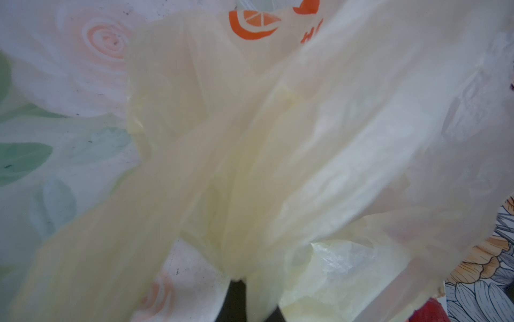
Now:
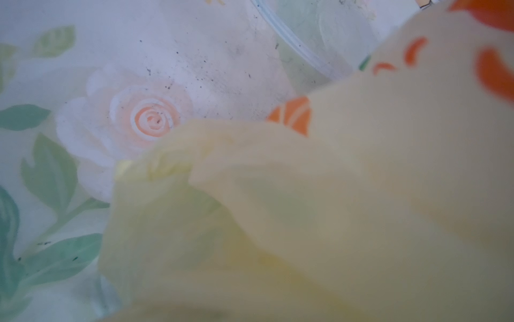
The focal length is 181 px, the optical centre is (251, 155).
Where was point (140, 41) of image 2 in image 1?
out of view
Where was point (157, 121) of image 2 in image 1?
[114, 43]
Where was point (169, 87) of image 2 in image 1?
[127, 13]
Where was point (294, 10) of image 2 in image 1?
out of view
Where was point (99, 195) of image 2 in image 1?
[41, 102]
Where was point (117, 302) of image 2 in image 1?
[65, 218]
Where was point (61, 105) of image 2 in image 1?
out of view
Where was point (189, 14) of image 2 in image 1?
out of view
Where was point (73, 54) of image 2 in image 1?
out of view
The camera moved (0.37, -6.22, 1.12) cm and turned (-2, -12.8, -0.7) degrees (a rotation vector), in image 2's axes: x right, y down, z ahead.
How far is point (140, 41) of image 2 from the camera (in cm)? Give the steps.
Same point in image 1: out of view, so can't triangulate
Estimated depth ≈ 14.9 cm
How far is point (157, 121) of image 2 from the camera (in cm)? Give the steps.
Same point in image 1: (114, 43)
Lens distortion: small, but non-square pixels can throw off triangulation
Estimated depth ≈ 14.6 cm
